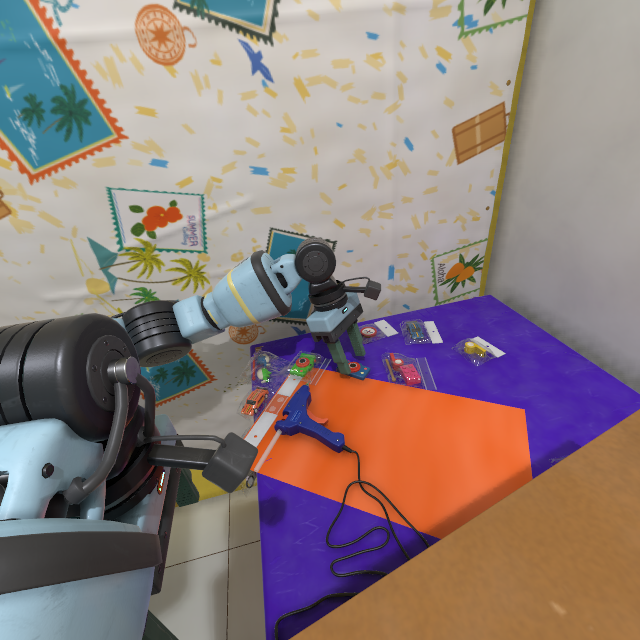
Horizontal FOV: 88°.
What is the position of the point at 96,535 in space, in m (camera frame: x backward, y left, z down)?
(-0.121, 0.082, 0.079)

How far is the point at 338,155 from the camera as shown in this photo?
650 millimetres

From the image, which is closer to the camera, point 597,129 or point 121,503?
point 121,503

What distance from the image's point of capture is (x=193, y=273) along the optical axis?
2.322 ft

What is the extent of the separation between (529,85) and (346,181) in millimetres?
405

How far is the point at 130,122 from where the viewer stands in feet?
1.82

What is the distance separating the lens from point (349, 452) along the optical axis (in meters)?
0.49

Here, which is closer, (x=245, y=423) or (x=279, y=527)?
(x=279, y=527)

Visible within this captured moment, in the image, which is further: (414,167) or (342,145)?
(414,167)

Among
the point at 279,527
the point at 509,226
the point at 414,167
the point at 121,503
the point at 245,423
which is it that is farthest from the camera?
the point at 245,423

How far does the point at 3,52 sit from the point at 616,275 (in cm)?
103.1

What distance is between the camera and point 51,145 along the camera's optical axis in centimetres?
54.9

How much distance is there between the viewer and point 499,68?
0.63 metres

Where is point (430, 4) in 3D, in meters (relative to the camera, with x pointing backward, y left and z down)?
(-0.560, -0.189, -0.539)

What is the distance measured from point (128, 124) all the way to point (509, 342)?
2.693ft

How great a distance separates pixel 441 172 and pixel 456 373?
0.43 m

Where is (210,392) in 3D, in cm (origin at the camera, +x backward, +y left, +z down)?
(-87.8, 29.3, 19.4)

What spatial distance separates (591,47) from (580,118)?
0.326ft

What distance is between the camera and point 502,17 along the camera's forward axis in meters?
0.59

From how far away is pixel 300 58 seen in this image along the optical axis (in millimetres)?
561

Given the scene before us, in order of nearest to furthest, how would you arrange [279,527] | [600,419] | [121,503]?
1. [121,503]
2. [279,527]
3. [600,419]

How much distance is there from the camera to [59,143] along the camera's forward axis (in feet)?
1.80

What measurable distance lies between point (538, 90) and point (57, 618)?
0.91 m
